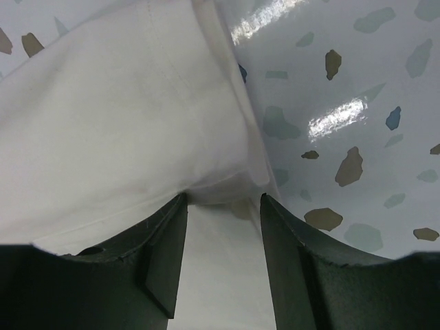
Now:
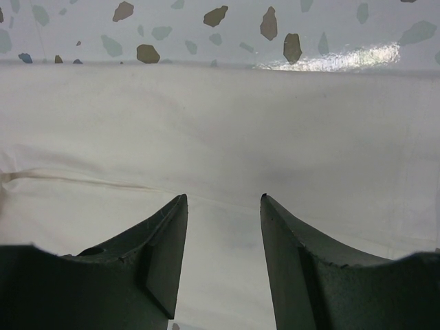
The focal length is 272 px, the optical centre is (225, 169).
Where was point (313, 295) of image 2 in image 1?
on the gripper
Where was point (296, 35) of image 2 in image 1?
[30, 34]
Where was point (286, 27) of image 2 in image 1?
[14, 30]
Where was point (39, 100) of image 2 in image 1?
out of view
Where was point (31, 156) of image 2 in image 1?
out of view
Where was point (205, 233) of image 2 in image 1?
hidden
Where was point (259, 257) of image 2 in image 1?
hidden
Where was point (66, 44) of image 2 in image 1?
out of view
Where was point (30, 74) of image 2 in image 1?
out of view
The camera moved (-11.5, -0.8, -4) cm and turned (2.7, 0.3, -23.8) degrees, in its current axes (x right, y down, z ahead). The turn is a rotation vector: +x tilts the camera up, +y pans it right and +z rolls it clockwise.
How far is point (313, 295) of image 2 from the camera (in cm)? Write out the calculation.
Same point in image 1: it moves with the camera, so can't triangulate
Estimated depth ~ 6.1 cm
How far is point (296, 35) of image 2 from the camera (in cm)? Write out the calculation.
Same point in image 1: (30, 34)
Lens distortion: small
With the camera's turn undone = (30, 34) rotated by (-2.7, -0.3, 23.8) degrees = (100, -16)
Parallax in x = 100 - 296 = -196 px
Pixels from centre = 100 - 225 = -125 px
Depth = (focal length * move right - pixels from centre * move ahead) / parallax = (272 * (-11.5) - (-125) * (-4)) / (-196) = (-3128 - 500) / (-196) = -3628 / (-196) = 18.5 cm
